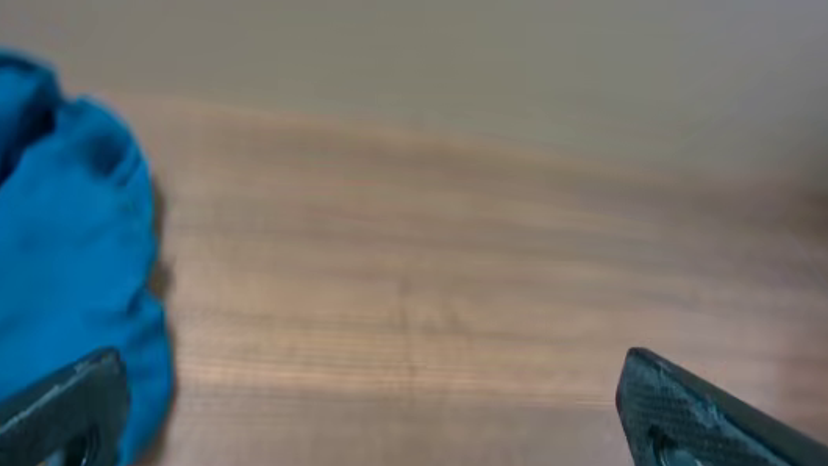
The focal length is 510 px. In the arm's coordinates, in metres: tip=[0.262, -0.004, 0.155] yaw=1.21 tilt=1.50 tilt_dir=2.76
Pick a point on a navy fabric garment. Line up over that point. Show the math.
Navy fabric garment: at (17, 247)
Going straight down, the gripper lands: below the image
Offset right in the image ≈ -0.177 m
Offset up in the image ≈ 0.160 m
Image right, in the arm's axes = (cos(yaw), sin(yaw)) = (cos(1.21), sin(1.21)) = (0.353, 0.936)
Image up, in the arm's axes = (-sin(yaw), cos(yaw)) = (-0.936, 0.353)
Move = offset right * image right + offset up * image up = -0.177 * (0.353, 0.936) + 0.160 * (-0.936, 0.353) = (-0.212, -0.109) m
Goal = tip + move = (0.262, -0.004) + (-0.212, -0.109) = (0.050, -0.113) m
Distance to move = sqrt((-0.212)^2 + (-0.109)^2) = 0.238 m
Already lined up (within 0.02 m)? 0.238 >= 0.02, so no
